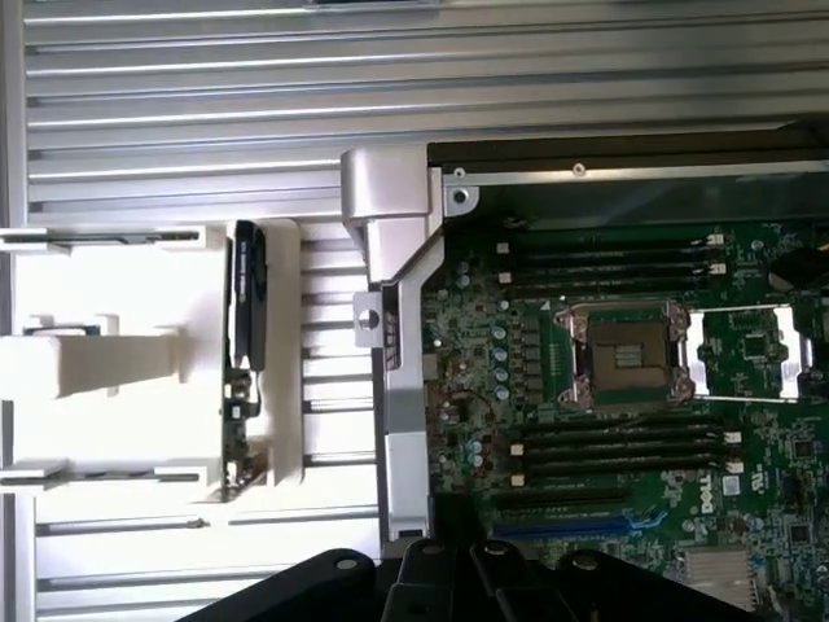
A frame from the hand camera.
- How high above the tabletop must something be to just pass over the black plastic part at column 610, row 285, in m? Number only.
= 0.019
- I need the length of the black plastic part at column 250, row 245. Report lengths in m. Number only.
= 0.088
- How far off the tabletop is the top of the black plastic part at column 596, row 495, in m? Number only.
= 0.019
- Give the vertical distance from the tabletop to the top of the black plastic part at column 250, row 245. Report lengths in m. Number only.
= 0.079
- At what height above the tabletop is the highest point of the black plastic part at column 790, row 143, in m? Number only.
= 0.170
